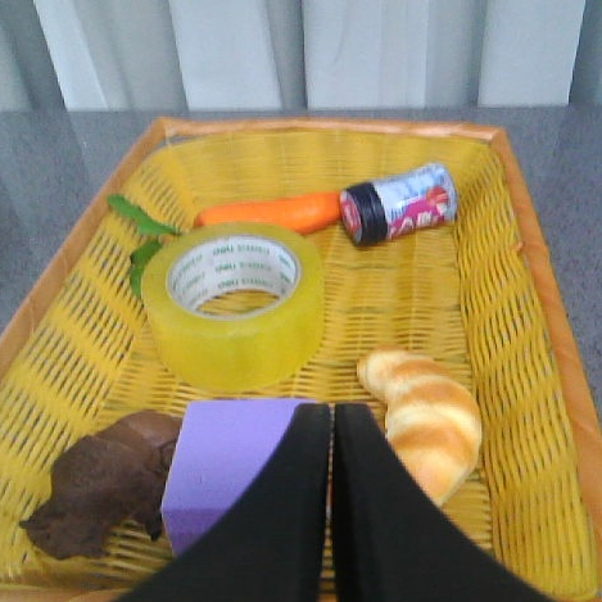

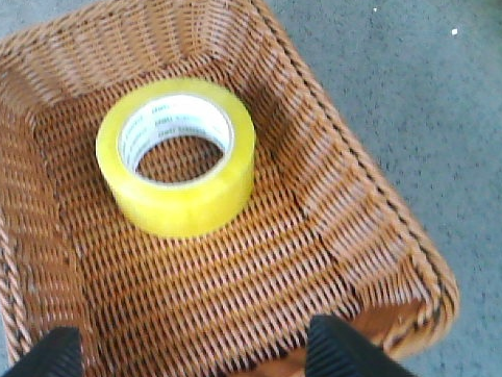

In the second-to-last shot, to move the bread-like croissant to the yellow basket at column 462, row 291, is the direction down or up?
up
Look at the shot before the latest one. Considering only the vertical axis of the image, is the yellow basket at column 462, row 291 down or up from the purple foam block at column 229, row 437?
up
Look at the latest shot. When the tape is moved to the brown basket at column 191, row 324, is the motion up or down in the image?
down
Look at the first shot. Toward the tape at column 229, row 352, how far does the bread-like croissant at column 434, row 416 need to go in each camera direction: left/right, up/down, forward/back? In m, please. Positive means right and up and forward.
(-0.109, 0.027, 0.048)
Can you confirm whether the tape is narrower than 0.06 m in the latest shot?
no
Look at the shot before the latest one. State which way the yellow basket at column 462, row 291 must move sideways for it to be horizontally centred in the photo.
left
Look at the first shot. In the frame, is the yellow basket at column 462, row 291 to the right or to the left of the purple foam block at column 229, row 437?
right
